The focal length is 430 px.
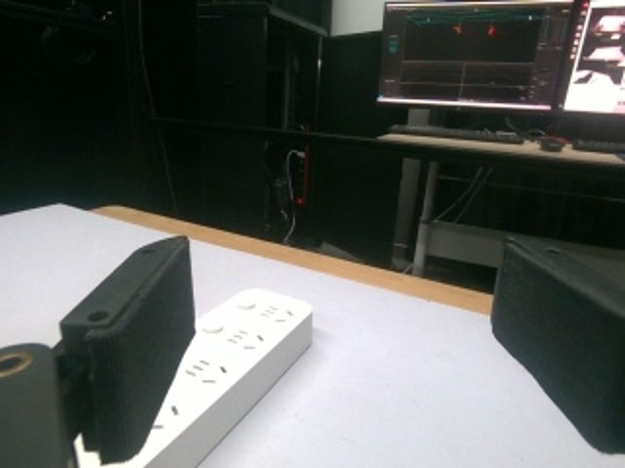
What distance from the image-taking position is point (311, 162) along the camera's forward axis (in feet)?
7.37

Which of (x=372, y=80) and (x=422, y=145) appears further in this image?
(x=372, y=80)

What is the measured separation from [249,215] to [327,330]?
1424 mm

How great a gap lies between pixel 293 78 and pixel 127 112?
0.93 metres

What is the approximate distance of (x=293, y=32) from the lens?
1.81 metres

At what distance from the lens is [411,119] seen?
1.80m

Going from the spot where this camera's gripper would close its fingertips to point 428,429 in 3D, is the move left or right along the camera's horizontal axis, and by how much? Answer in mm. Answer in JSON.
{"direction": "right", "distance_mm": 70}

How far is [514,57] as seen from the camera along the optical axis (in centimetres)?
149.0

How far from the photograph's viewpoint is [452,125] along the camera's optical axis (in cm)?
172.6

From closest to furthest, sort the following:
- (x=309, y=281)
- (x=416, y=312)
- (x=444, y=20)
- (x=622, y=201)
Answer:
(x=416, y=312) < (x=309, y=281) < (x=444, y=20) < (x=622, y=201)

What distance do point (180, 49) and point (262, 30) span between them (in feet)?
1.03

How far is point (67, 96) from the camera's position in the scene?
110.2 cm

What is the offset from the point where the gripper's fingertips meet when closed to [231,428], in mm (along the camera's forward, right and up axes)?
(141, -54, -109)

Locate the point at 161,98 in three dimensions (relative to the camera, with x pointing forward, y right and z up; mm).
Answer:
(1530, -555, 498)

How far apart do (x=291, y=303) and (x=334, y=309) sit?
7.3 cm

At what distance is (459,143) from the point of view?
1.38 m

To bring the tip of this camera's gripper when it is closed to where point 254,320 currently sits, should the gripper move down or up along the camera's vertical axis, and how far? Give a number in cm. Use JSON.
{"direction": "down", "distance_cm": 5.8}

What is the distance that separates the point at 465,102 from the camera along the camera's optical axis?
1577 mm

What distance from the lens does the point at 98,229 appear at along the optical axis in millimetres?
580

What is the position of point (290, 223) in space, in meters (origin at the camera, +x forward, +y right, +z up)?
(2.102, -0.113, 0.053)

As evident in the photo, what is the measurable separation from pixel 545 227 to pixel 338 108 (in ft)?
3.66

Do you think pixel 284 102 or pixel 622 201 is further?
pixel 284 102

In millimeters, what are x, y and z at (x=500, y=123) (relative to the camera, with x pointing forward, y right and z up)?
(1643, 719, 422)

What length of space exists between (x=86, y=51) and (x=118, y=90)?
0.480 ft

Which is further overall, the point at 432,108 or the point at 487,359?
the point at 432,108

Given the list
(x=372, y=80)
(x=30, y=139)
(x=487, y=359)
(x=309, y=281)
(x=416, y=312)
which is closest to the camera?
(x=487, y=359)

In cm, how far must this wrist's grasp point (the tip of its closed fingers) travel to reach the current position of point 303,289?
34.0
